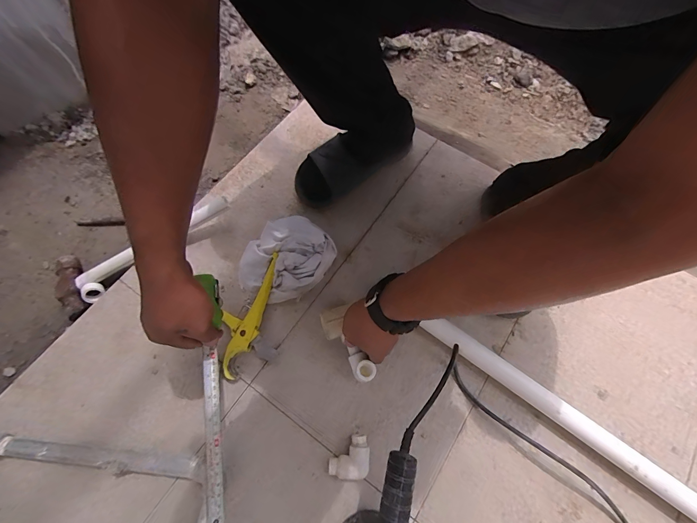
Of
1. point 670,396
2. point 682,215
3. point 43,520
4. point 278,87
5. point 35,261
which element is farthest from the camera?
point 278,87

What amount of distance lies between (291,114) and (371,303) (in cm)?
53.4

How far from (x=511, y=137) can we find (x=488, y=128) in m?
0.056

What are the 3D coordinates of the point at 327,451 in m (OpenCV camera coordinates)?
(-0.031, 0.280, 0.479)

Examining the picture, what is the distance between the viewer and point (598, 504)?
459mm

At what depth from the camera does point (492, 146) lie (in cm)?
74.3

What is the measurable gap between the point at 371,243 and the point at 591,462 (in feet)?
1.569

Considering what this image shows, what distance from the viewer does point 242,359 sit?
520 millimetres

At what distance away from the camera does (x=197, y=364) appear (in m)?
0.522

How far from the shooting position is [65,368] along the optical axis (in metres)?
0.532

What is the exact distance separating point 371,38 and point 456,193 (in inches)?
12.42

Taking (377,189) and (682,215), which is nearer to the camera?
(682,215)

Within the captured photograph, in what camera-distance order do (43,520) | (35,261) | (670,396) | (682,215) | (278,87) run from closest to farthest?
(682,215)
(43,520)
(670,396)
(35,261)
(278,87)

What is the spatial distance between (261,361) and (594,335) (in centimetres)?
56.3

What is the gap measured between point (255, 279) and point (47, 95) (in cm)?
78.4

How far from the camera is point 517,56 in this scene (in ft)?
2.844

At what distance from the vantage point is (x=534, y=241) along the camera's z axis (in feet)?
0.706

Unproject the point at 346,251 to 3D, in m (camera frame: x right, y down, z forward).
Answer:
(-0.004, -0.019, 0.602)

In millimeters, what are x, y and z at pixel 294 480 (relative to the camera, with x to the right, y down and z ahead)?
(-78, 316, 467)

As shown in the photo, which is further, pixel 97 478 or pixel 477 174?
pixel 477 174

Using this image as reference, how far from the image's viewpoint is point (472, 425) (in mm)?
493

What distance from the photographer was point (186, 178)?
0.973ft

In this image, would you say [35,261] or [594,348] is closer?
[594,348]
